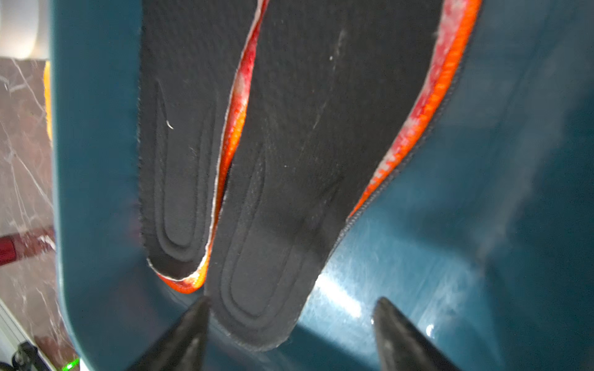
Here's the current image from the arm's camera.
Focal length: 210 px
Tell me how much farther the gripper must advance to line up with the black insole located at (343,59). Report lengths in mm. Leave out the unit.

43

If you want to line up with the black insole located at (343,59), is it a left or a right move?

right

In the picture from the camera on the wrist, what's the up/down difference between the black insole located at (343,59) and the gripper's direction line (mm)? Leave out the unit. Count up as positive.

+93

